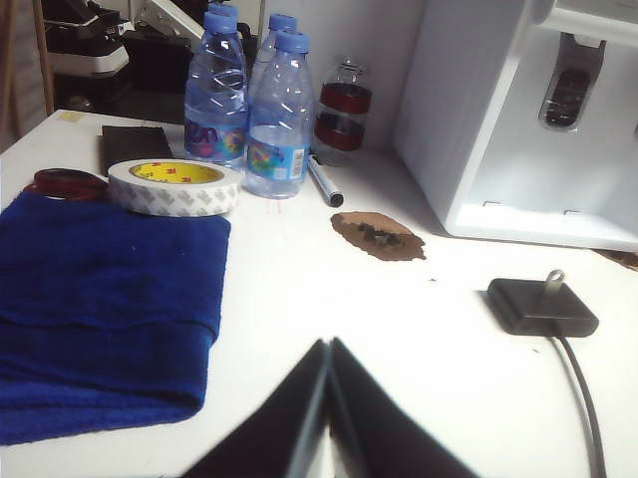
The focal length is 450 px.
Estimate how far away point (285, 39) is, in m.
0.445
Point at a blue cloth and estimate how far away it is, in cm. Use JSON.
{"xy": [112, 289], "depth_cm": 28.6}
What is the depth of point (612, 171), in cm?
49.6
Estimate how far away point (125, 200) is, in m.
0.379
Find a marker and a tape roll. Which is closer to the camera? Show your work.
Marker: at (333, 196), depth ~ 50.2 cm
Tape roll: at (177, 188), depth ~ 38.8 cm
Depths: 38.8 < 50.2
Answer: tape roll
